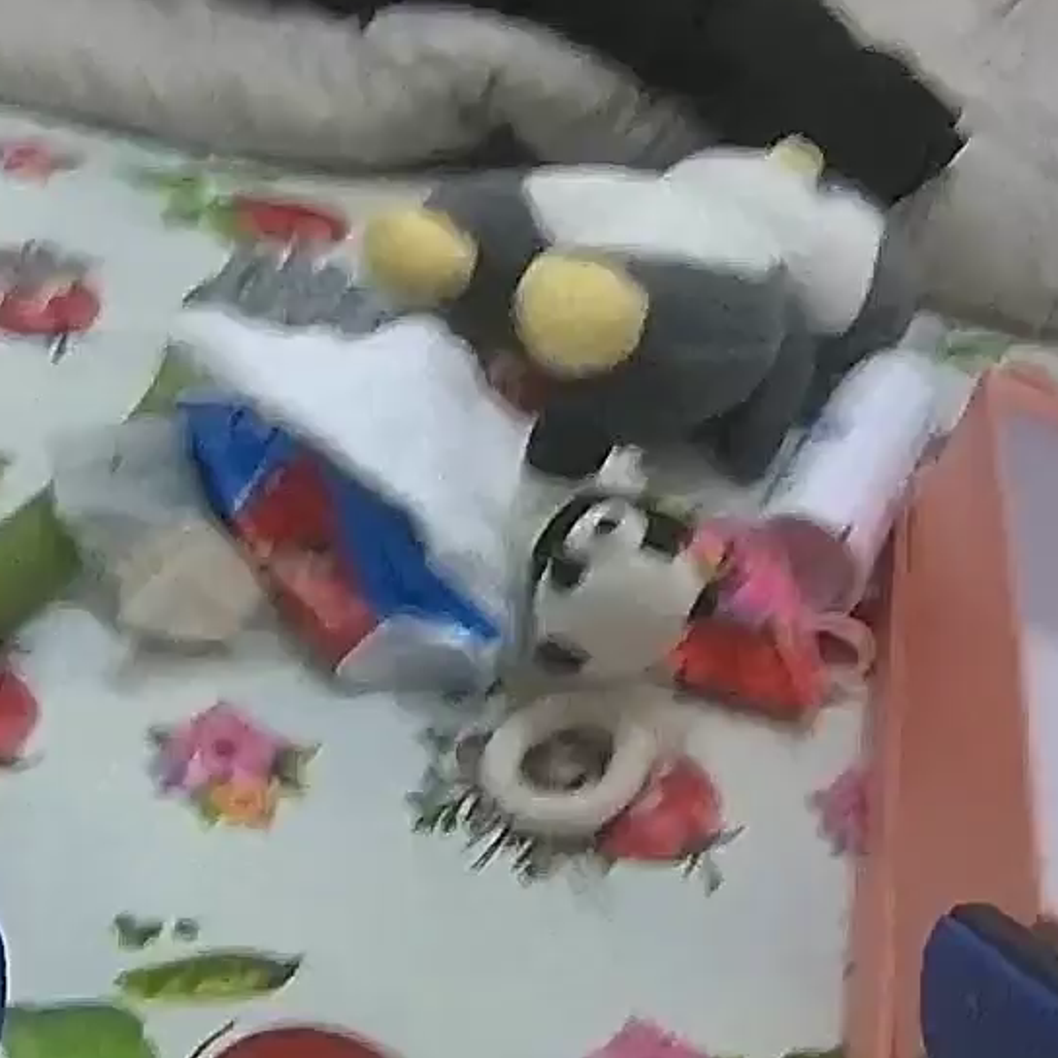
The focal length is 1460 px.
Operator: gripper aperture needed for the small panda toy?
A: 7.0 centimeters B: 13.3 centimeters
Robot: A
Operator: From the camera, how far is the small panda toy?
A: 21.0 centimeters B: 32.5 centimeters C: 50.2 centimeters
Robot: C
